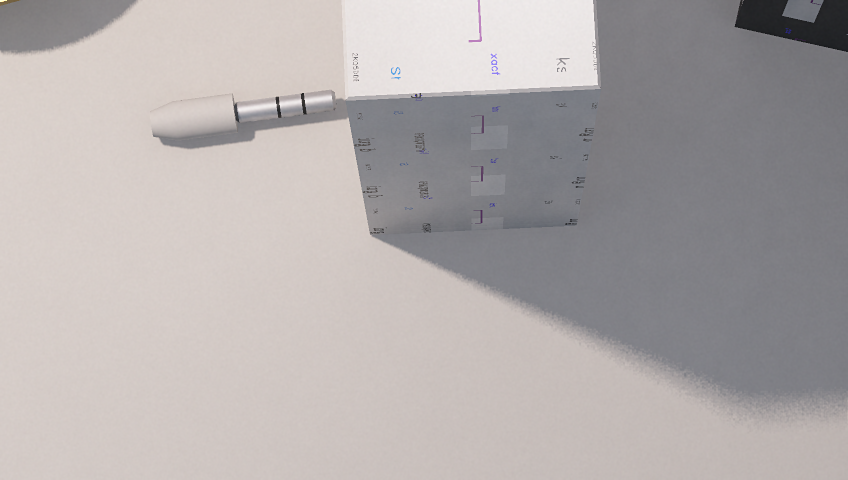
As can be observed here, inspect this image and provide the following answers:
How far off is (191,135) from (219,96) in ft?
0.046

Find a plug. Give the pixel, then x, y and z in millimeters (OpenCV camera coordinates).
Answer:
(228, 113), at (-57, -37, 842)

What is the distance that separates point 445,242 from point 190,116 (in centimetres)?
8.4

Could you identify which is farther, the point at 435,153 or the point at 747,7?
the point at 747,7

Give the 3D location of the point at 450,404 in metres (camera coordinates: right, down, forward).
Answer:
(0.008, 0.048, 0.836)

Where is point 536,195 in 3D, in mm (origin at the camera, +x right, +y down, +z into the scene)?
(31, -12, 800)

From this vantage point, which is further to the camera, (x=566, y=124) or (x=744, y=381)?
(x=744, y=381)

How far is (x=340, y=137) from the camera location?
0.852 metres

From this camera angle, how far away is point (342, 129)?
2.796ft

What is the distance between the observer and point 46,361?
33.09 inches

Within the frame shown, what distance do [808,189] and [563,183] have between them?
97mm

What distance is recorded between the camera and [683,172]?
0.848 m

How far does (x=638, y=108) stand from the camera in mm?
852

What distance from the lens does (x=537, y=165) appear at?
76.2 centimetres

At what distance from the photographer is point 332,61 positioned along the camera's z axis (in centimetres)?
85.6

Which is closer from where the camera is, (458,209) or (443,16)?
(443,16)

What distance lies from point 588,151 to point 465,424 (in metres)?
0.120

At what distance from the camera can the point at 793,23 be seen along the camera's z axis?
2.749ft
